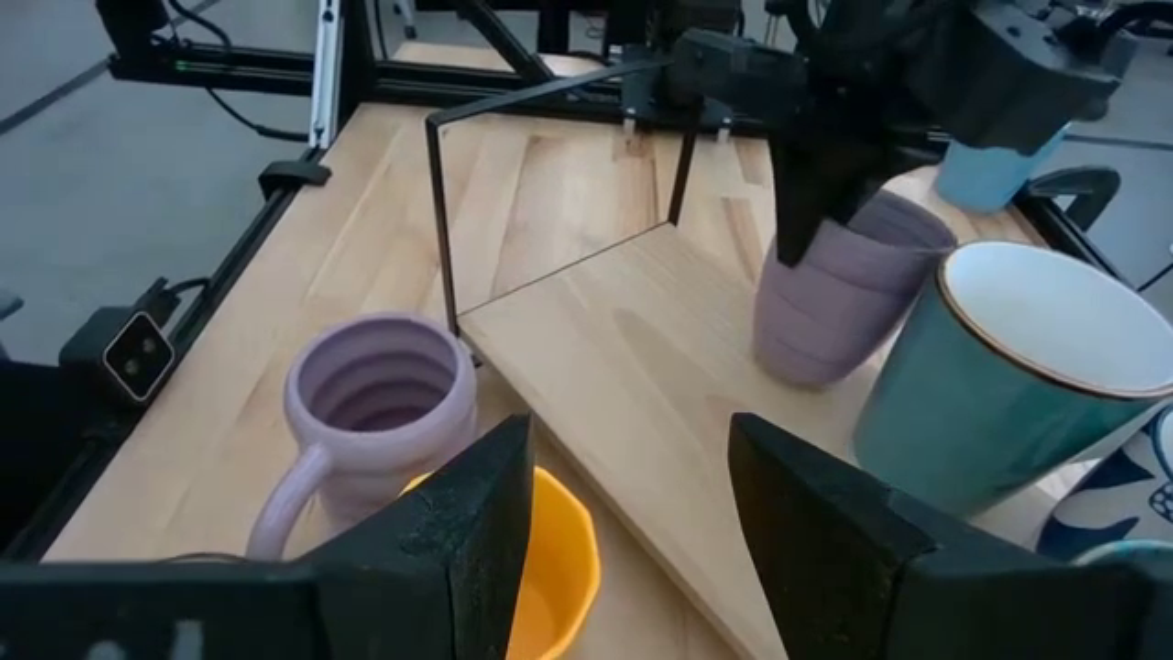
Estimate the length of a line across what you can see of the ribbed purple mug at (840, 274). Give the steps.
Actual size ≈ 12.1 cm
Edge pixels: (770, 371), (898, 196)
Size in pixels = √((898 - 770)² + (371 - 196)²) = 217 px
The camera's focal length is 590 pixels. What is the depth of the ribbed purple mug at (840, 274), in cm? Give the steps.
Distance = focal length × actual size / size in pixels = 590 × 12.1 / 217 = 32.9 cm
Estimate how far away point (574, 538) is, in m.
0.247
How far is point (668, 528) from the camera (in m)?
0.299
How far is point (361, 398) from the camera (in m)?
0.311
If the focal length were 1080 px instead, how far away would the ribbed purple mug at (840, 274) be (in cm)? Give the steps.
Distance = focal length × actual size / size in pixels = 1080 × 12.1 / 217 = 60.2 cm
